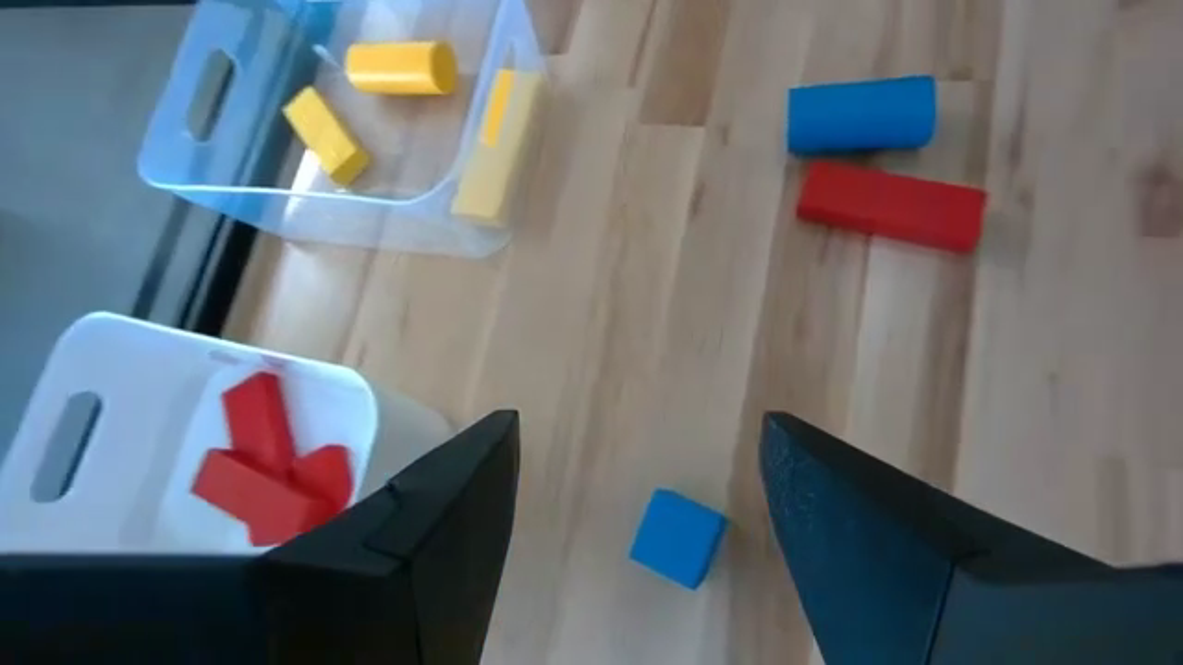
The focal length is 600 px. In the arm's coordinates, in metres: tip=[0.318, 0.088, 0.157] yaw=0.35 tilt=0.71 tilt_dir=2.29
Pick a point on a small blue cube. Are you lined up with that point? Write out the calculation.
Small blue cube: pixel (679, 534)
Spot straight below the gripper: (735, 492)
Error right in the picture ≈ -0.020 m
Error up in the picture ≈ -0.018 m
Picture right, in the arm's axes = (cos(yaw), sin(yaw)) = (cos(0.35), sin(0.35)) = (0.939, 0.343)
Picture up, in the arm's axes = (-sin(yaw), cos(yaw)) = (-0.343, 0.939)
Move = error right * picture right + error up * picture up = -0.020 * (0.939, 0.343) + (-0.018) * (-0.343, 0.939) = (-0.013, -0.024) m
Goal = tip + move = (0.318, 0.088) + (-0.013, -0.024) = (0.305, 0.064) m
Length of the move = sqrt((-0.013)^2 + (-0.024)^2) = 0.027 m
Lined up (within 0.02 m)? 0.027 >= 0.02, so no
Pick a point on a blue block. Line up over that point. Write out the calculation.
Blue block: pixel (873, 113)
Spot straight below the gripper: (735, 492)
Error right in the picture ≈ 0.076 m
Error up in the picture ≈ 0.162 m
Picture right, in the arm's axes = (cos(yaw), sin(yaw)) = (cos(0.35), sin(0.35)) = (0.939, 0.343)
Picture up, in the arm's axes = (-sin(yaw), cos(yaw)) = (-0.343, 0.939)
Move = error right * picture right + error up * picture up = 0.076 * (0.939, 0.343) + 0.162 * (-0.343, 0.939) = (0.016, 0.178) m
Goal = tip + move = (0.318, 0.088) + (0.016, 0.178) = (0.334, 0.266) m
Length of the move = sqrt(0.016^2 + 0.178^2) = 0.179 m
Already lined up (within 0.02 m)? 0.179 >= 0.02, so no
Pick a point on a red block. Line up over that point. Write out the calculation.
Red block: pixel (917, 211)
Spot straight below the gripper: (735, 492)
Error right in the picture ≈ 0.089 m
Error up in the picture ≈ 0.116 m
Picture right, in the arm's axes = (cos(yaw), sin(yaw)) = (cos(0.35), sin(0.35)) = (0.939, 0.343)
Picture up, in the arm's axes = (-sin(yaw), cos(yaw)) = (-0.343, 0.939)
Move = error right * picture right + error up * picture up = 0.089 * (0.939, 0.343) + 0.116 * (-0.343, 0.939) = (0.044, 0.139) m
Goal = tip + move = (0.318, 0.088) + (0.044, 0.139) = (0.362, 0.227) m
Length of the move = sqrt(0.044^2 + 0.139^2) = 0.146 m
Already lined up (within 0.02 m)? 0.146 >= 0.02, so no
